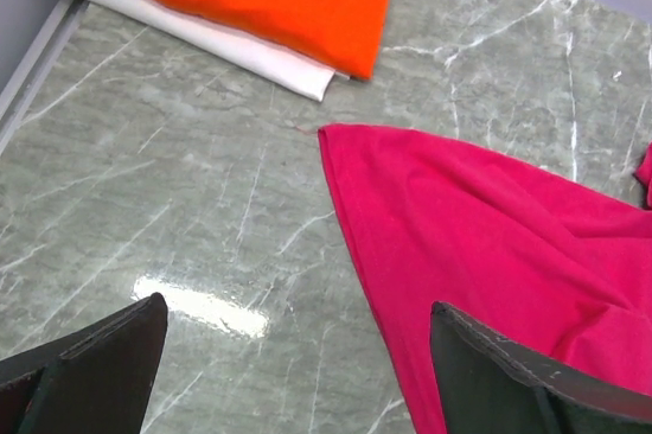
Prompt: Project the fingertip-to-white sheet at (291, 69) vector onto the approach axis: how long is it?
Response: Approx. 0.297 m

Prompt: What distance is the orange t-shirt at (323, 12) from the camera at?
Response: Approx. 0.382 m

